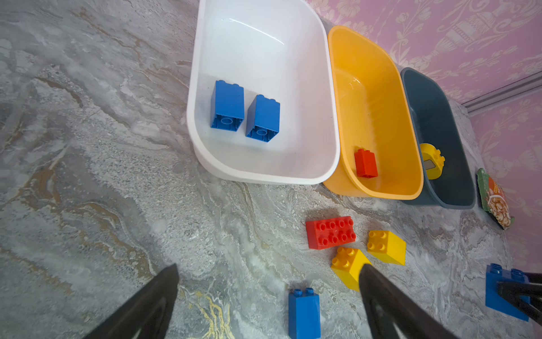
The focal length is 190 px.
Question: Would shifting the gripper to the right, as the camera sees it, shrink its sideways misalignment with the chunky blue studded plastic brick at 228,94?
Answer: no

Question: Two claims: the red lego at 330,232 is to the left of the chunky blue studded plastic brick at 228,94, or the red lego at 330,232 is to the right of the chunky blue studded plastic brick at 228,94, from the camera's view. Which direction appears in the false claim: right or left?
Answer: left

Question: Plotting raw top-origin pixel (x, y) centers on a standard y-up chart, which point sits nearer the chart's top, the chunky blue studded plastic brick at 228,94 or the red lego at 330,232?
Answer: the red lego

